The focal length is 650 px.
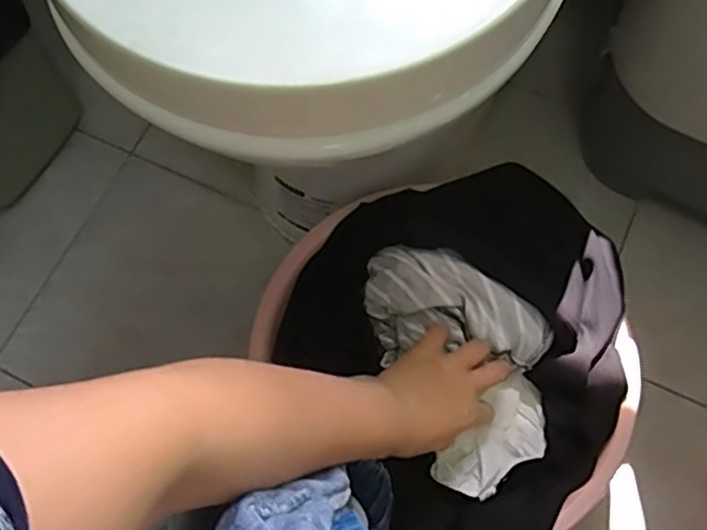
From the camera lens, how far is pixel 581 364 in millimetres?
585

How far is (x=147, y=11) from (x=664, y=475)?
0.799m

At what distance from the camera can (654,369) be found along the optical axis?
712 mm

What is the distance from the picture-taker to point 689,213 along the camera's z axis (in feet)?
2.625

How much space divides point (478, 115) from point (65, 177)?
0.512m

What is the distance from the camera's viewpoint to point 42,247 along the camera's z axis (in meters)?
0.771

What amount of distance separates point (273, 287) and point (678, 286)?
1.597 feet

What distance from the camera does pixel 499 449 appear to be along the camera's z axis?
1.831 feet

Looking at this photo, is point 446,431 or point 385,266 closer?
point 446,431

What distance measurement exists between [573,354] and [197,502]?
38.9 cm

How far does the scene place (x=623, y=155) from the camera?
79.0 centimetres

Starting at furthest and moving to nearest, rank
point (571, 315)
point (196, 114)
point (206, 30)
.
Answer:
point (206, 30) → point (571, 315) → point (196, 114)

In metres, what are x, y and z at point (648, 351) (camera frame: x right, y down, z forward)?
(0.327, 0.096, 0.723)

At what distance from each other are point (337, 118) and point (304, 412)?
0.526ft

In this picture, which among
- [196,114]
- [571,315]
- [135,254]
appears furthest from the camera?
[135,254]

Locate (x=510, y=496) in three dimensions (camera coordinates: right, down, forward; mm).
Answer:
(131, 194, 546)

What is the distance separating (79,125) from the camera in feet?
2.672

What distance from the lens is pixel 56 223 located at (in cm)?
78.3

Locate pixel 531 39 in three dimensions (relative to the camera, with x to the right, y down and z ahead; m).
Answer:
(0.110, -0.140, 0.404)

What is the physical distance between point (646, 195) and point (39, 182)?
2.425ft

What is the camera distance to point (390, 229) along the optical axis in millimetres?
640

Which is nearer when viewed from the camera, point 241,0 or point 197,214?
point 197,214

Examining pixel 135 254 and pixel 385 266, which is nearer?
pixel 385 266
